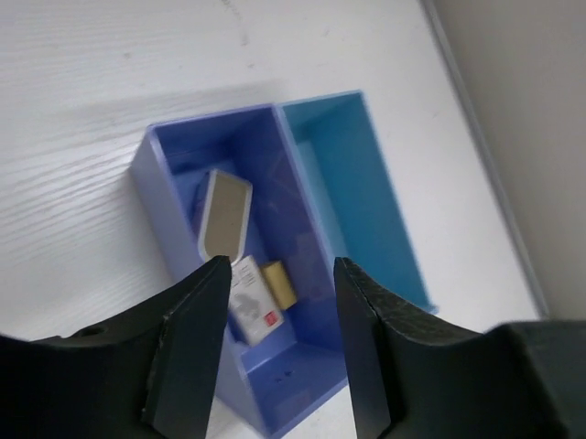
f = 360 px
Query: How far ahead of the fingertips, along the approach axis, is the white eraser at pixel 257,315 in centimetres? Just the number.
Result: 2.2
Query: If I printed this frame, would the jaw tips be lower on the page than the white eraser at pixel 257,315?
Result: No.
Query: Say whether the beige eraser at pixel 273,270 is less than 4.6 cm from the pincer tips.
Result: No.
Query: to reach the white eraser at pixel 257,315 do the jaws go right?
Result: No.
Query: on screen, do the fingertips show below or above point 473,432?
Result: Above.
